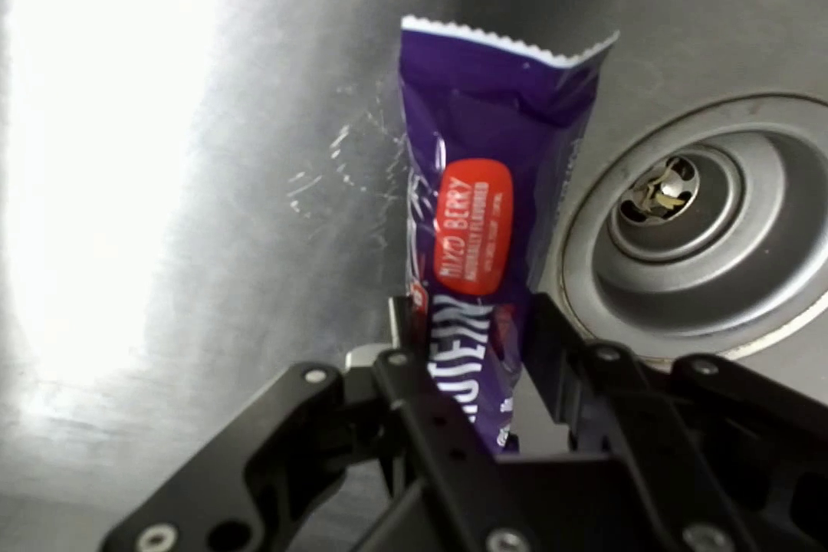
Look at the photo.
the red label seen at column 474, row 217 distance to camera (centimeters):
13.5
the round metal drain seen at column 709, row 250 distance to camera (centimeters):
23.3
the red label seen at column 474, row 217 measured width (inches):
0.7
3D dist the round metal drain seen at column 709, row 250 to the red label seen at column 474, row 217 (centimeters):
15.1
